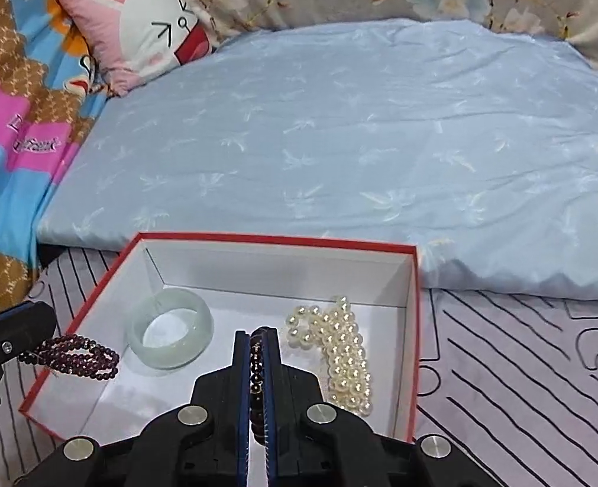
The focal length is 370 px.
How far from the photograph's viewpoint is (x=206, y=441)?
0.229ft

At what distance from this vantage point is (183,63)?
2.705 feet

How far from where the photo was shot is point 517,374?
0.721ft

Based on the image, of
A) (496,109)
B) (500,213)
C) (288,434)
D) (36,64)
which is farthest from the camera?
(36,64)

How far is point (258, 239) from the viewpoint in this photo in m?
0.273

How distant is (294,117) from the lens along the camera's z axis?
485 millimetres

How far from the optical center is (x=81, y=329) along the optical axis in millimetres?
231

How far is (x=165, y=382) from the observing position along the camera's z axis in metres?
0.252

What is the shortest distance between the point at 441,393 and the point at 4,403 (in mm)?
367

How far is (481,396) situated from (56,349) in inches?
10.27

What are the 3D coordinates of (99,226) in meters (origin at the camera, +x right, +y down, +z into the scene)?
(-0.215, -0.020, 0.356)

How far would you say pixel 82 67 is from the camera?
0.627m

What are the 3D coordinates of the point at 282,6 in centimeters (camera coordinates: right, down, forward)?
(-2.7, -64.4, 85.1)

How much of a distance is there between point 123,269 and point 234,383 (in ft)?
0.747

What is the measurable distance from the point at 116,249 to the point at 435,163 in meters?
0.351

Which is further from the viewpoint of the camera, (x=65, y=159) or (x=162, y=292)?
(x=65, y=159)

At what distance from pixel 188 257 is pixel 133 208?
0.401 feet

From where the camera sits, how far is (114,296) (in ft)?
0.875

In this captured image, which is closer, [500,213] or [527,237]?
[527,237]

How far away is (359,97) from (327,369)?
42.1 centimetres

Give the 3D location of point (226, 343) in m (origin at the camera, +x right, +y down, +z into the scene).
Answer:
(-0.056, 0.079, 0.276)

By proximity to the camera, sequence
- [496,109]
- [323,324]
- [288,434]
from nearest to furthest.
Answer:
1. [288,434]
2. [323,324]
3. [496,109]
